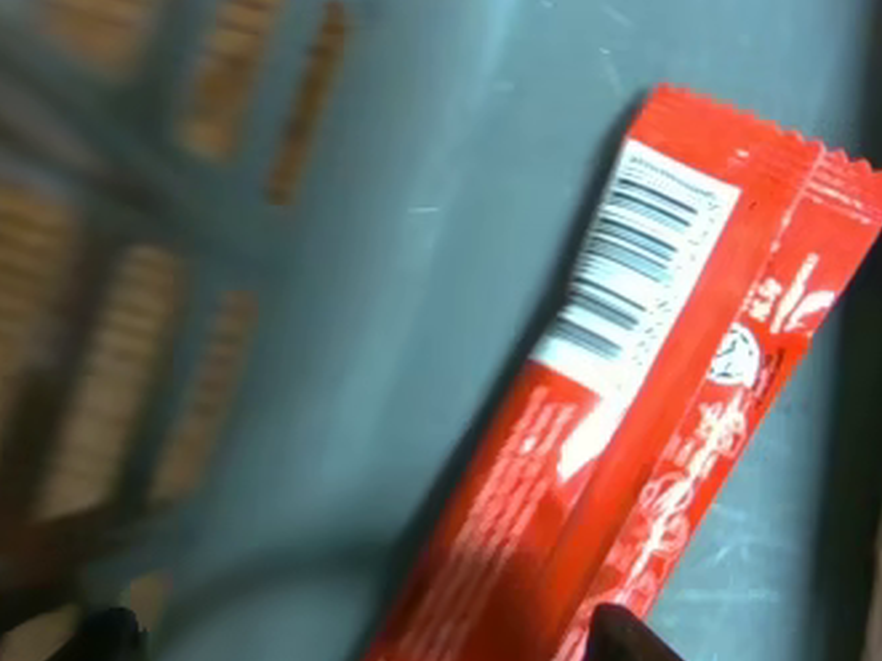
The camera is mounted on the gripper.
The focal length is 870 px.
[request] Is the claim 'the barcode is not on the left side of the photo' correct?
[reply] yes
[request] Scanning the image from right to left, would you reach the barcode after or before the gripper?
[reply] before
